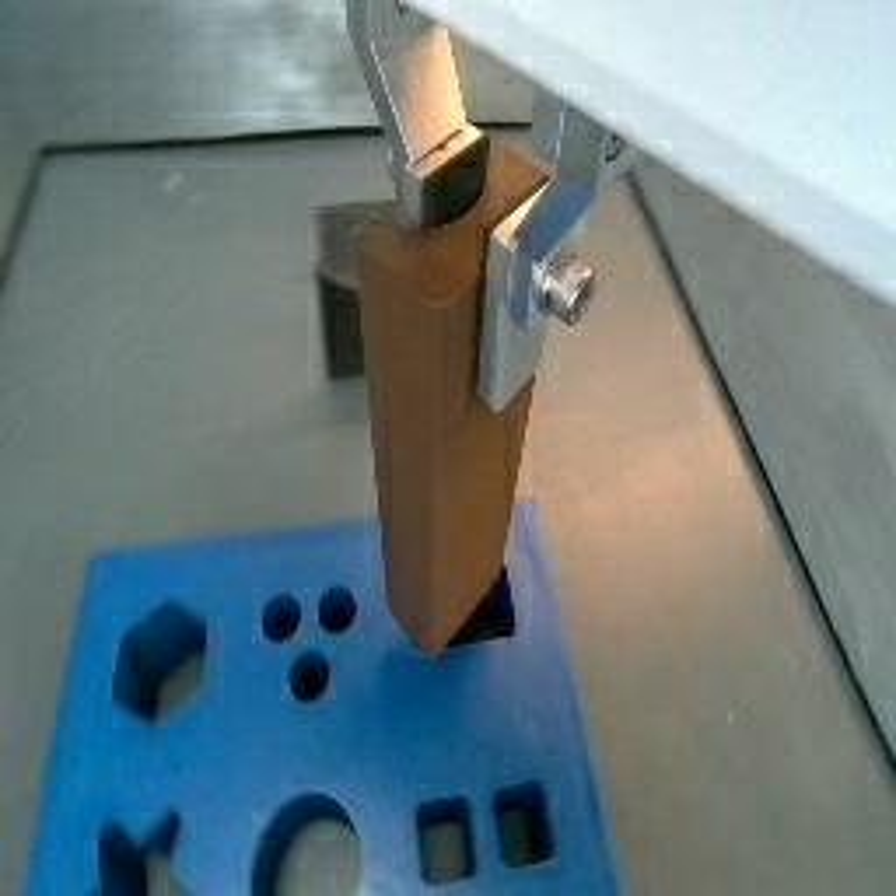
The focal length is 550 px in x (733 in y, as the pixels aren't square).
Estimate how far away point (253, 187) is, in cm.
48.9
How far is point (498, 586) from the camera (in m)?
0.29
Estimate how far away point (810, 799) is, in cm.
28.3
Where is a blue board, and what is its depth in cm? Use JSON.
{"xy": [309, 701], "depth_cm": 24.5}
